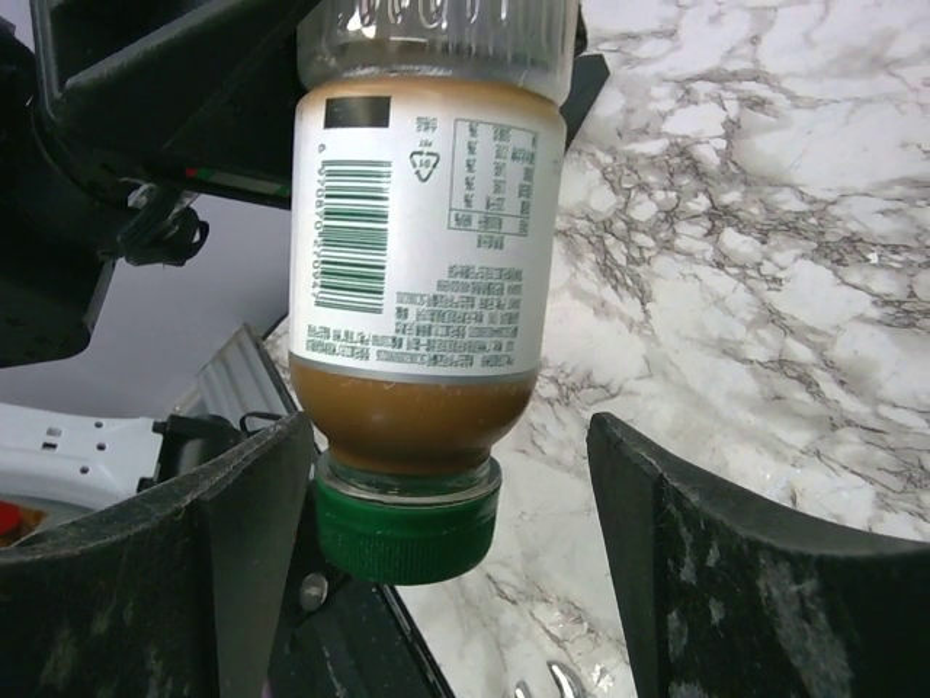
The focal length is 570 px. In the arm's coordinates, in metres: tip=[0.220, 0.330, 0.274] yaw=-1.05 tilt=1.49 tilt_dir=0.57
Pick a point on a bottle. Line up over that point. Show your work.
Bottle: at (430, 130)
Spot straight below the gripper: (447, 427)
Gap right in the image ≈ 0.038 m, ignoring height (the point only appears left of the landing spot because of the viewpoint)
Gap up in the image ≈ 0.016 m
Image right, in the arm's axes = (cos(yaw), sin(yaw)) = (cos(-1.05), sin(-1.05)) = (0.498, -0.867)
Image up, in the arm's axes = (-sin(yaw), cos(yaw)) = (0.867, 0.498)
Move = gap right × image right + gap up × image up = 0.038 × (0.498, -0.867) + 0.016 × (0.867, 0.498) = (0.033, -0.025) m
Target = tip + move = (0.220, 0.330) + (0.033, -0.025) = (0.253, 0.305) m
Length of the move = √(0.033² + (-0.025)²) = 0.041 m
Already lined up (within 0.02 m)? 0.041 ≥ 0.02, so no
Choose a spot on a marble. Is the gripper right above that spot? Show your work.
Marble: at (741, 294)
Spot straight below the gripper: (447, 427)
Gap right in the image ≈ 0.088 m
Gap up in the image ≈ 0.191 m
Image right, in the arm's axes = (cos(yaw), sin(yaw)) = (cos(-1.05), sin(-1.05)) = (0.498, -0.867)
Image up, in the arm's axes = (-sin(yaw), cos(yaw)) = (0.867, 0.498)
Move = gap right × image right + gap up × image up = 0.088 × (0.498, -0.867) + 0.191 × (0.867, 0.498) = (0.209, 0.019) m
Target = tip + move = (0.220, 0.330) + (0.209, 0.019) = (0.429, 0.349) m
Length of the move = √(0.209² + 0.019²) = 0.210 m
Lined up (within 0.02 m)? 0.210 ≥ 0.02, so no
